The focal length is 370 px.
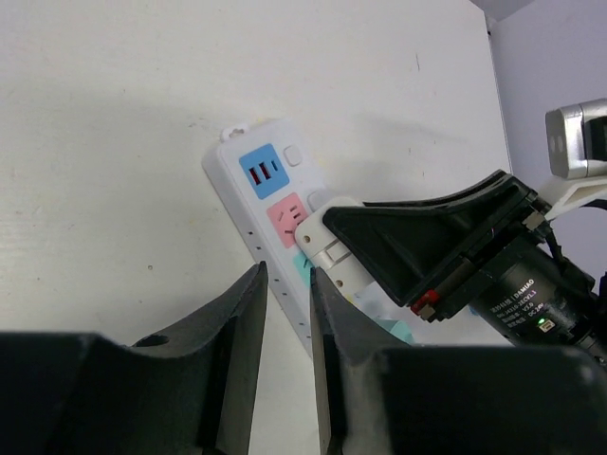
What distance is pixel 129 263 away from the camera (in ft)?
0.778

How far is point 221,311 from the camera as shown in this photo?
0.095 meters

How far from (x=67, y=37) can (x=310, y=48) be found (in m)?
0.214

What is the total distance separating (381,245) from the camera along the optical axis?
0.245 m

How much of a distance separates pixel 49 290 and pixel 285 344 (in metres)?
0.170

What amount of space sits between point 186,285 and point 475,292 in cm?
18.6

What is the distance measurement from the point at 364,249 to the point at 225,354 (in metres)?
0.182

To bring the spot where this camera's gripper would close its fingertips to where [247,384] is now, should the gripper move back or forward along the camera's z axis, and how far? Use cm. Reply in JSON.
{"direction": "back", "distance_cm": 4.0}

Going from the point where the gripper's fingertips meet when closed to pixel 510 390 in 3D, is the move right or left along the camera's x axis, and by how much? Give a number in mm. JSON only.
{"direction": "right", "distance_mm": 23}

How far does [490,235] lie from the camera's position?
0.208 m

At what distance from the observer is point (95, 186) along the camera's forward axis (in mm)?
231

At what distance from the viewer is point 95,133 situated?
235 millimetres

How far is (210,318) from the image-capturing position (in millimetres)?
90

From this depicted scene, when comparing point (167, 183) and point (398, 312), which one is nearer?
point (167, 183)

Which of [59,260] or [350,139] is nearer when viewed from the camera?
[59,260]

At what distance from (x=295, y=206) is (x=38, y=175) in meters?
0.167

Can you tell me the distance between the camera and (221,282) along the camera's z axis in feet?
0.900

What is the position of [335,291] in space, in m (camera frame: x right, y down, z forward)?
(0.010, 0.019, 0.112)

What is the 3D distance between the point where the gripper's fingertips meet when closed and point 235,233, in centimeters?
14.6

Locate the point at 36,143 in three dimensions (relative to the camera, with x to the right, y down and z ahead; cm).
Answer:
(-15.5, -5.1, 21.5)

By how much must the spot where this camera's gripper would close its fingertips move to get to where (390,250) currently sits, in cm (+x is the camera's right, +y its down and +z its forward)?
(6.3, -0.4, 9.3)

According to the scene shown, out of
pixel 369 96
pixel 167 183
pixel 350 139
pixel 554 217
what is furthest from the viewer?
pixel 369 96

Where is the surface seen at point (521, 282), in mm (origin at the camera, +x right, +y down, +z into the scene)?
(125, 30, 210)

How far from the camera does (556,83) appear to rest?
2.101 ft

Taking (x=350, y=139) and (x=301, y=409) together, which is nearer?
(x=301, y=409)

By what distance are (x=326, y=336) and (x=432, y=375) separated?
51 mm

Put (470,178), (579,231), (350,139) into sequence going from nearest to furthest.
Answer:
(350,139), (470,178), (579,231)
